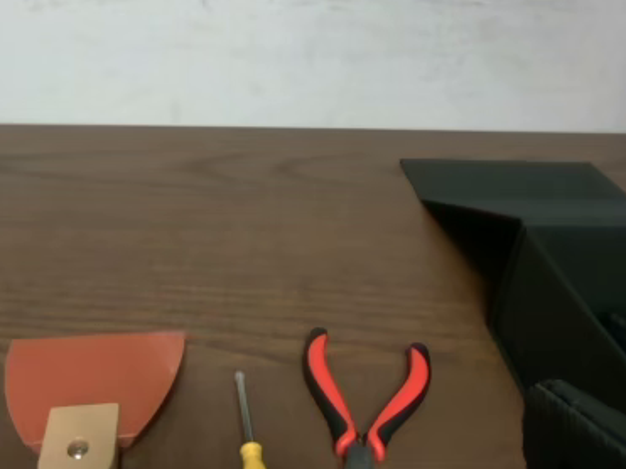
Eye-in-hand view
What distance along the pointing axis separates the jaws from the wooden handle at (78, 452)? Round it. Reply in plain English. Around 11 cm to go.
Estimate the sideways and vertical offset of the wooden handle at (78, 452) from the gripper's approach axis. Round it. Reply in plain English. Move the gripper 9 cm left and 14 cm down.
